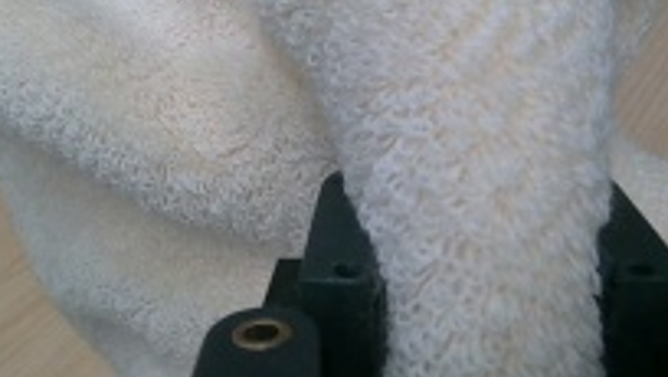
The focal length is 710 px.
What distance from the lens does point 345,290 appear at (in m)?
0.076

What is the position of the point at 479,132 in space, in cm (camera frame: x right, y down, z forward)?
(1.6, -0.6, 7.8)

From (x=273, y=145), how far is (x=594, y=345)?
0.058 m

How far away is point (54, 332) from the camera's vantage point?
11.81 inches

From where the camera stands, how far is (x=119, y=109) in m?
0.111

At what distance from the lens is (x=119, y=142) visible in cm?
11.1

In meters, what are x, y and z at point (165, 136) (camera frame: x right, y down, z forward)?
(-0.026, -0.008, 0.113)

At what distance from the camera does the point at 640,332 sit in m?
0.073

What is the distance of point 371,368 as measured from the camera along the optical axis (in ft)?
0.251

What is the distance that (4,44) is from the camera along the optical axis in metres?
0.104

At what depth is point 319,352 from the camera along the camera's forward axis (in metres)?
0.072

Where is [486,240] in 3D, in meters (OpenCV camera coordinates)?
(0.017, 0.006, 0.076)

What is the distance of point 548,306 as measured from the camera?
0.241 ft
